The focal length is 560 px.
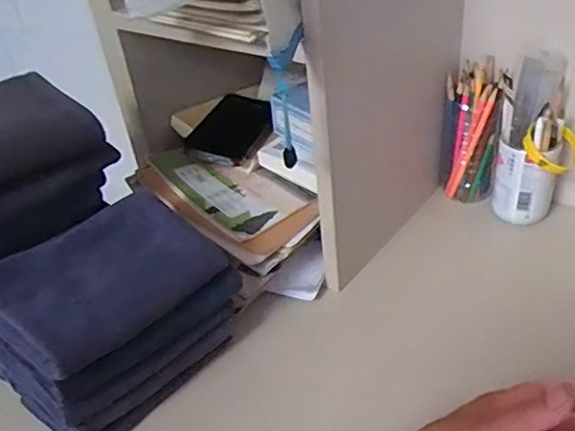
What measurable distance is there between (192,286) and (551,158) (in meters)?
0.41

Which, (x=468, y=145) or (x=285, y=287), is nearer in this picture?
(x=285, y=287)

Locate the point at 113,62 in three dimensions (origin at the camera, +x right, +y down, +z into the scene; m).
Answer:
(-0.173, -0.153, 0.573)

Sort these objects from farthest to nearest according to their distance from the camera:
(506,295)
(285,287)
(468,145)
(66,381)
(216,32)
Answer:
(506,295) > (468,145) > (285,287) > (216,32) > (66,381)

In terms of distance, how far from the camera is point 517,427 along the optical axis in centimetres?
32.2

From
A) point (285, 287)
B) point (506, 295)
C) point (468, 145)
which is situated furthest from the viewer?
point (506, 295)

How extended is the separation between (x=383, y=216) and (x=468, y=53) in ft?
0.72

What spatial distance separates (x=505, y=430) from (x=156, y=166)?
453 millimetres

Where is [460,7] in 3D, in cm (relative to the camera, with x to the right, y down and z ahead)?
(19.7, -23.7, 62.5)

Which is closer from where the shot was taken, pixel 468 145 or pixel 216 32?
pixel 216 32

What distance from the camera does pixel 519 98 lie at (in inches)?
23.94

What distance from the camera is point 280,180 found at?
658 millimetres

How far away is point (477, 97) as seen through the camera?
2.078 feet

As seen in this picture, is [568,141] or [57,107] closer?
[57,107]

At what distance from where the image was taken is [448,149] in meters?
0.70

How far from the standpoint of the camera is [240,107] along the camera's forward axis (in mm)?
745

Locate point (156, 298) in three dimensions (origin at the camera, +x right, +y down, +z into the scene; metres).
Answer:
(-0.107, 0.068, 0.462)

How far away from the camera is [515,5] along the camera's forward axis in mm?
637

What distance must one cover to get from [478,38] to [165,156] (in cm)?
39.1

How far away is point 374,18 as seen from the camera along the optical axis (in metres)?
0.53

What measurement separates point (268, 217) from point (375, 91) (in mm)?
171

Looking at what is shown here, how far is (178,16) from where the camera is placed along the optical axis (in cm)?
50.8

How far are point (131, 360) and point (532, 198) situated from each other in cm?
46.5
